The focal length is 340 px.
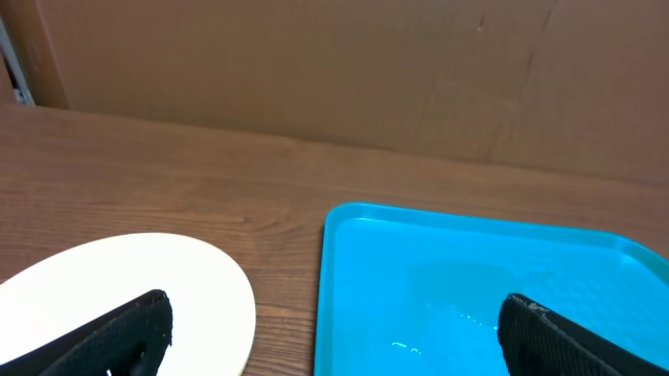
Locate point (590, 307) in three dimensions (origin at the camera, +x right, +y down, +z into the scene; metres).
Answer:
(0.255, 0.119, 0.337)

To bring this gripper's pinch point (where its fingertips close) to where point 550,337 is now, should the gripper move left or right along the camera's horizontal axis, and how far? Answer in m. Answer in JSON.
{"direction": "right", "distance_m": 0.048}

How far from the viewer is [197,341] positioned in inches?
9.71

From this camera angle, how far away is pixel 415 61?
1.772 feet

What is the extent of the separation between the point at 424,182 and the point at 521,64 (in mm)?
249

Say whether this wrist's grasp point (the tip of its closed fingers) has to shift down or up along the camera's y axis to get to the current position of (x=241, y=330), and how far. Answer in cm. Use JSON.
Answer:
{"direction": "down", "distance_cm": 7.0}

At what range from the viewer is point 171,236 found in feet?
0.989

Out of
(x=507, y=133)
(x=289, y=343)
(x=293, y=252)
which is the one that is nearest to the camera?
(x=289, y=343)

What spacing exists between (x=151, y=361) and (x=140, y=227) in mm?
315

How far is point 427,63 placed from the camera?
21.28 inches

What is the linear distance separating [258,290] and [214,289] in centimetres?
3.9

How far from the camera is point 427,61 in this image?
540 mm

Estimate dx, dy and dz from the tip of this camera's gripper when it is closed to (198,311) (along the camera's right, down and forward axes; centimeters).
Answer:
(-10.9, 6.4, 17.4)

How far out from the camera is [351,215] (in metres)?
0.415

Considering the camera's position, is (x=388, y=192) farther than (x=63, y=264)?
Yes

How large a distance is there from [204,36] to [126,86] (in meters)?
0.185

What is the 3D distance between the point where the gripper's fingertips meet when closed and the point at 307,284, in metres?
0.233

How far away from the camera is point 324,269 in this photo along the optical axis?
319 mm

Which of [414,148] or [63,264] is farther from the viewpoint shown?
[414,148]

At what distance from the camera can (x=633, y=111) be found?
577 mm

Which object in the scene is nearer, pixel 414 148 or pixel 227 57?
pixel 227 57

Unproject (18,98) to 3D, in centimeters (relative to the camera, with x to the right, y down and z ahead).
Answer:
(-58.8, -16.8, 62.4)

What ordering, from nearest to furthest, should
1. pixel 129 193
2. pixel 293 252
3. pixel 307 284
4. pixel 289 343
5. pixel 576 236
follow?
pixel 289 343 < pixel 307 284 < pixel 293 252 < pixel 129 193 < pixel 576 236

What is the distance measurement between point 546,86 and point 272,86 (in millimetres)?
453

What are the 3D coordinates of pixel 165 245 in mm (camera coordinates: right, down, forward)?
(-151, 50, 300)

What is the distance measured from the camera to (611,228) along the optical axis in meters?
0.481
